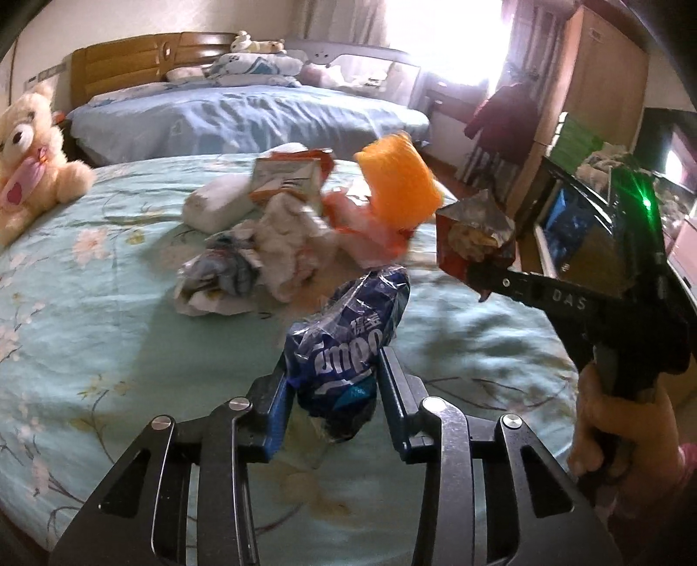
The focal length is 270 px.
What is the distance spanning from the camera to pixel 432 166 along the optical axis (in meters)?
2.263

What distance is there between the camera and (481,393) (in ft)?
0.528

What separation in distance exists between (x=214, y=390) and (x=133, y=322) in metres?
0.081

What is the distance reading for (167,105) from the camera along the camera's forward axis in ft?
1.387

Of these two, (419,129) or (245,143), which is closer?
(245,143)

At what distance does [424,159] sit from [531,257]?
179.7 cm

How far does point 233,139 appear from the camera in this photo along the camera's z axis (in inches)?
17.58

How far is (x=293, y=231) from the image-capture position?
18.4 centimetres

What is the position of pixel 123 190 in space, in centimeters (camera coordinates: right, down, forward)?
(-28.9, -13.2, 26.5)

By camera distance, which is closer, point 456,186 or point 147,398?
point 147,398

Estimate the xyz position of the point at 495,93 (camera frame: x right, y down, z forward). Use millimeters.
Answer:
(1243, -1497, 1398)

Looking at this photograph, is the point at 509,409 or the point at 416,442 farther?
the point at 509,409

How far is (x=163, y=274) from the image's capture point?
0.607 ft

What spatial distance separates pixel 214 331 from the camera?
0.530 feet

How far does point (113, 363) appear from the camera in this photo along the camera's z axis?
12.3 cm

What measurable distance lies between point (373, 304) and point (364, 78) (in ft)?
7.336

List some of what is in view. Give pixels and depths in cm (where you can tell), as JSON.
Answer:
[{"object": "cream teddy bear", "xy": [26, 166]}, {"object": "blue tissue wrapper", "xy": [349, 344], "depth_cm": 10.2}, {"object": "orange foam net", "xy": [399, 183]}, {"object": "bed", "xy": [87, 348]}]

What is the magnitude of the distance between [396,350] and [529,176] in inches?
81.13
